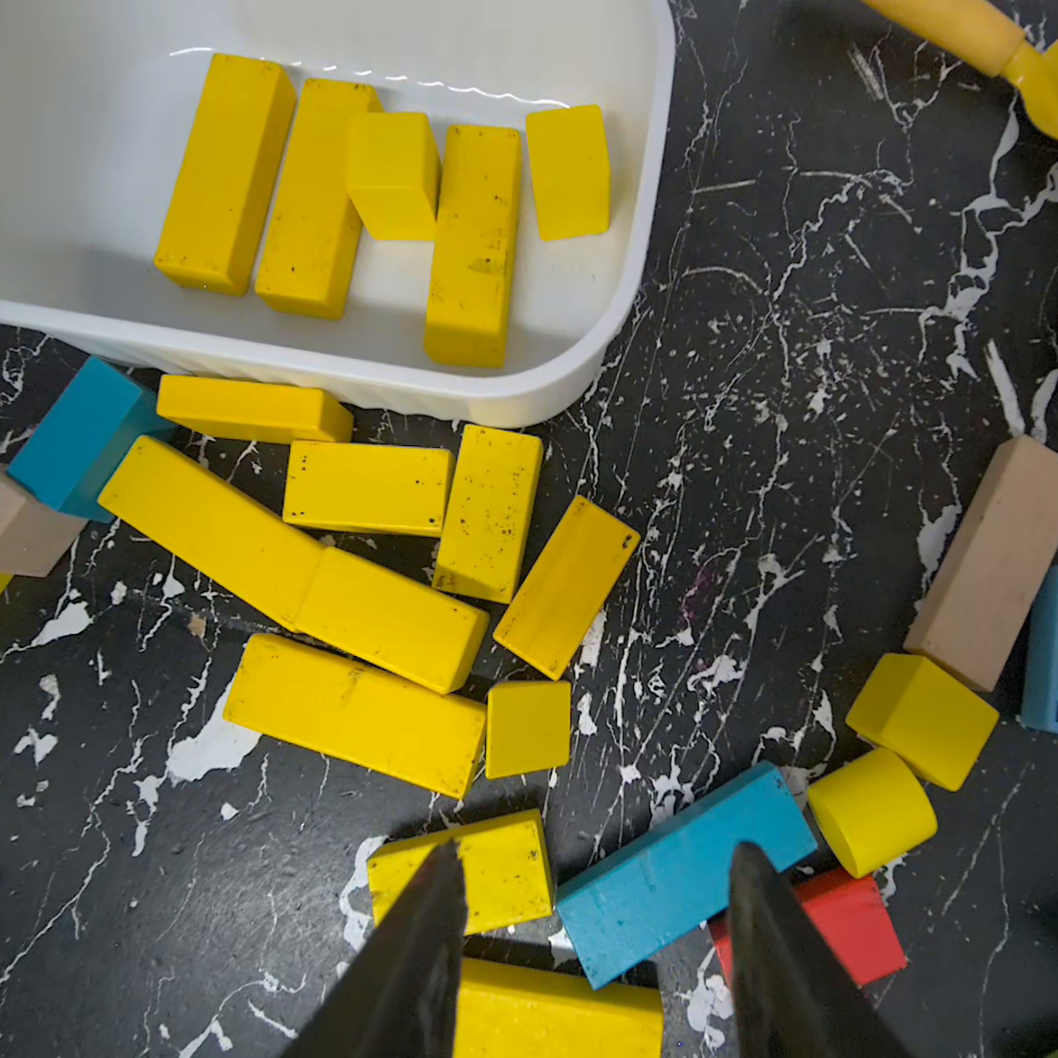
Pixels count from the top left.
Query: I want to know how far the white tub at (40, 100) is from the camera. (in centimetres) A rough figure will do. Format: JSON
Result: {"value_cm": 21}
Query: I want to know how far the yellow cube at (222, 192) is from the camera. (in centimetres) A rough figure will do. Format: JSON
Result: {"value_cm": 23}
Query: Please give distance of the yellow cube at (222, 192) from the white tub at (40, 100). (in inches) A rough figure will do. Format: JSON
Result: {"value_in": 2}
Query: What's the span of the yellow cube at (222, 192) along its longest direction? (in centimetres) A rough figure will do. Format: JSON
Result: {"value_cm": 9}
